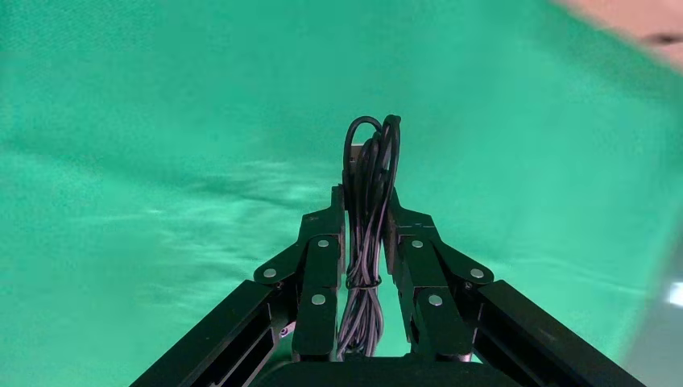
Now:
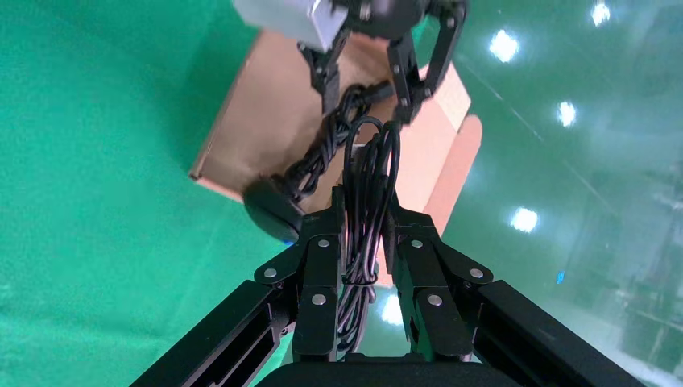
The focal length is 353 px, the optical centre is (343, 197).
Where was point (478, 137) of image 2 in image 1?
out of view
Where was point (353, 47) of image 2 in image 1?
out of view
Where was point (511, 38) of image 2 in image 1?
out of view
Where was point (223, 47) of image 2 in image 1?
out of view
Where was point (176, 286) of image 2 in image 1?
[528, 186]
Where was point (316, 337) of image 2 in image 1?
on the gripper
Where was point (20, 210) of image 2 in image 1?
[352, 75]
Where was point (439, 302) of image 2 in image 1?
on the gripper
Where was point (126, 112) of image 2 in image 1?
out of view
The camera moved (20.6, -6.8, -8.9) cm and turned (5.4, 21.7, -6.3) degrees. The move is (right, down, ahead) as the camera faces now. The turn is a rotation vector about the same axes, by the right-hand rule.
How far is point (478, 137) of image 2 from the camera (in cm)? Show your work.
Match in image 1: out of view, so can't triangulate
Estimated depth ≈ 58.9 cm
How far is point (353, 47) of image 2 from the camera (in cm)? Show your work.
Match in image 1: out of view, so can't triangulate
Estimated depth ≈ 43.1 cm
